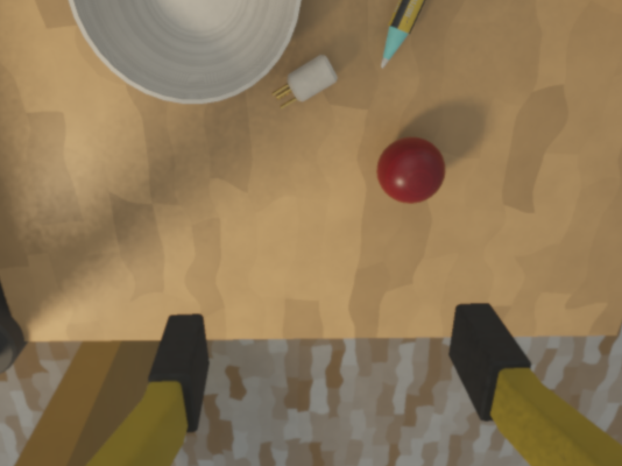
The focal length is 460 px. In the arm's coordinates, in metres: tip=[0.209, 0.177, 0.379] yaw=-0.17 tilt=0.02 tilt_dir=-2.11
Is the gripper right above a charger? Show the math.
Charger: pixel (308, 80)
Where the gripper would land: (293, 90)
Offset right in the image ≈ 0.012 m
Offset up in the image ≈ 0.007 m
Image right, in the arm's axes = (cos(yaw), sin(yaw)) = (cos(-0.17), sin(-0.17)) = (0.986, -0.169)
Image up, in the arm's axes = (-sin(yaw), cos(yaw)) = (0.169, 0.986)
Move = offset right × image right + offset up × image up = 0.012 × (0.986, -0.169) + 0.007 × (0.169, 0.986) = (0.013, 0.005) m
New position = tip + move = (0.209, 0.177) + (0.013, 0.005) = (0.222, 0.182) m
Length of the move = √(0.013² + 0.005²) = 0.014 m
Lined up (within 0.02 m)? 0.014 < 0.02, so yes
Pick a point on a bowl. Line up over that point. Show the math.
Bowl: pixel (184, 1)
Where the gripper would land: (293, 90)
Offset right in the image ≈ -0.081 m
Offset up in the image ≈ 0.066 m
Image right, in the arm's axes = (cos(yaw), sin(yaw)) = (cos(-0.17), sin(-0.17)) = (0.986, -0.169)
Image up, in the arm's axes = (-sin(yaw), cos(yaw)) = (0.169, 0.986)
Move = offset right × image right + offset up × image up = -0.081 × (0.986, -0.169) + 0.066 × (0.169, 0.986) = (-0.069, 0.079) m
New position = tip + move = (0.209, 0.177) + (-0.069, 0.079) = (0.140, 0.256) m
Length of the move = √((-0.069)² + 0.079²) = 0.105 m
Lined up before moving (within 0.02 m)? 0.105 ≥ 0.02, so no
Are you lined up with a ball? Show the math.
Ball: pixel (410, 170)
Where the gripper would land: (293, 90)
Offset right in the image ≈ 0.091 m
Offset up in the image ≈ -0.061 m
Image right, in the arm's axes = (cos(yaw), sin(yaw)) = (cos(-0.17), sin(-0.17)) = (0.986, -0.169)
Image up, in the arm's axes = (-sin(yaw), cos(yaw)) = (0.169, 0.986)
Move = offset right × image right + offset up × image up = 0.091 × (0.986, -0.169) + (-0.061) × (0.169, 0.986) = (0.079, -0.076) m
New position = tip + move = (0.209, 0.177) + (0.079, -0.076) = (0.288, 0.101) m
Length of the move = √(0.079² + (-0.076)²) = 0.110 m
Lined up (within 0.02 m)? 0.110 ≥ 0.02, so no
